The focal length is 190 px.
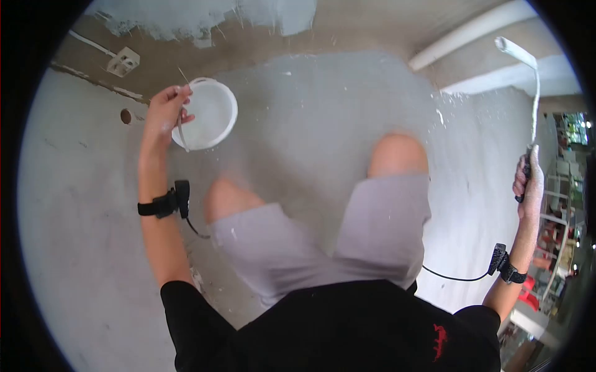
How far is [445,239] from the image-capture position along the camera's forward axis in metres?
0.92

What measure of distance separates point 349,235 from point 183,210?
1.133 ft

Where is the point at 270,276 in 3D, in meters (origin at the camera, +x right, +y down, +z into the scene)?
(-0.085, 0.180, 0.398)

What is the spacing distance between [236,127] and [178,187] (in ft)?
1.58

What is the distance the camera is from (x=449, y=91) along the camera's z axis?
2.521ft

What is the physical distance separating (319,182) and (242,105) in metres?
0.45

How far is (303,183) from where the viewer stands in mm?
748

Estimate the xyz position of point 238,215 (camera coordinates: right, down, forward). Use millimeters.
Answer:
(-150, 39, 388)

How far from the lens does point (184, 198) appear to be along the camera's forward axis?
0.30 meters

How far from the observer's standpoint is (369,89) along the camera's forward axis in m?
0.74

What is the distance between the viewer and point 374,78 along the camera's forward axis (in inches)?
29.00

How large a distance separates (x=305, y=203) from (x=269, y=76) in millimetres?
555

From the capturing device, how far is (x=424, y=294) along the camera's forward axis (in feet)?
3.07

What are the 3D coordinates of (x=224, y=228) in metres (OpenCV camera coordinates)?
(-0.183, 0.069, 0.385)

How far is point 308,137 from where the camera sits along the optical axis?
0.74 m

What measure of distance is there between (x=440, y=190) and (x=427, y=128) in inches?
13.71

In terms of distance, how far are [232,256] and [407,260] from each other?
1.234 ft

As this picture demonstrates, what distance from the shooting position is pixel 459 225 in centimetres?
92.9
